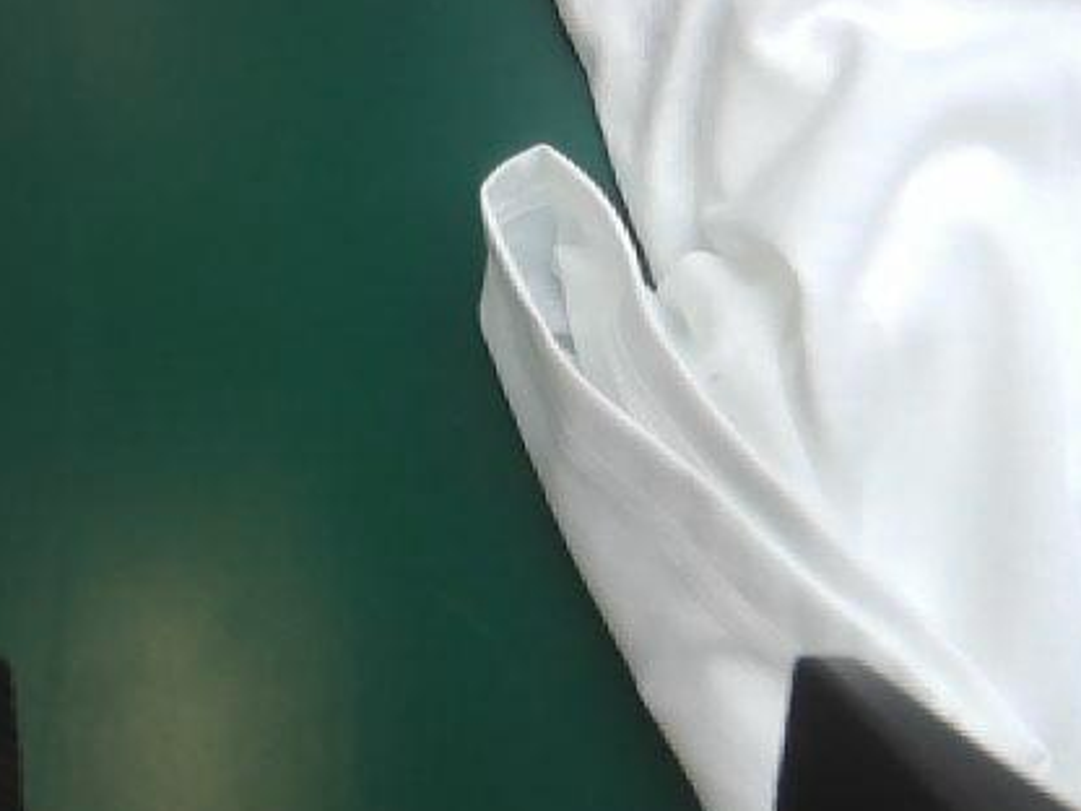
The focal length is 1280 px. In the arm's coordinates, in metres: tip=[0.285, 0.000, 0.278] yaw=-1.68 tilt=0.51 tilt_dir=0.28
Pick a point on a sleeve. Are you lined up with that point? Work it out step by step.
Sleeve: at (575, 269)
Where the gripper would land: (574, 615)
Error right in the image ≈ 0.005 m
Error up in the image ≈ 0.085 m
Image right, in the arm's axes = (cos(yaw), sin(yaw)) = (cos(-1.68), sin(-1.68)) = (-0.109, -0.994)
Image up, in the arm's axes = (-sin(yaw), cos(yaw)) = (0.994, -0.109)
Move = error right * image right + error up * image up = 0.005 * (-0.109, -0.994) + 0.085 * (0.994, -0.109) = (0.084, -0.014) m
Target = tip + move = (0.285, 0.000) + (0.084, -0.014) = (0.369, -0.014) m
Length of the move = sqrt(0.084^2 + (-0.014)^2) = 0.085 m
Lined up (within 0.02 m)? 0.085 >= 0.02, so no
